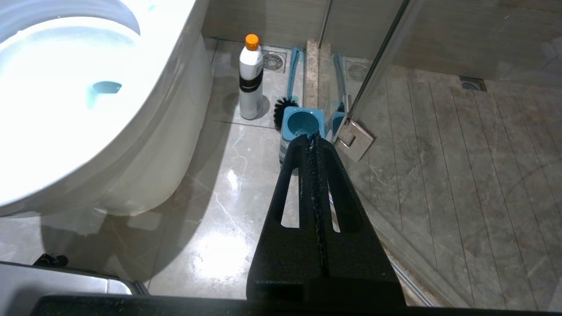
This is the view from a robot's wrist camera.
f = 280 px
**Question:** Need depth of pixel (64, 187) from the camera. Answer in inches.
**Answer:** 13.8

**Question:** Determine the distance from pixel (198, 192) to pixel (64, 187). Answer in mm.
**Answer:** 407

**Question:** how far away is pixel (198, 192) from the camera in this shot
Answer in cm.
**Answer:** 75.1

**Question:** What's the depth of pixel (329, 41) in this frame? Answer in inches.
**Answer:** 35.1

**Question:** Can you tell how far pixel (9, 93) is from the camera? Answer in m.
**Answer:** 0.500

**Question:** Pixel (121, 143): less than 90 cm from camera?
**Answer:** Yes.

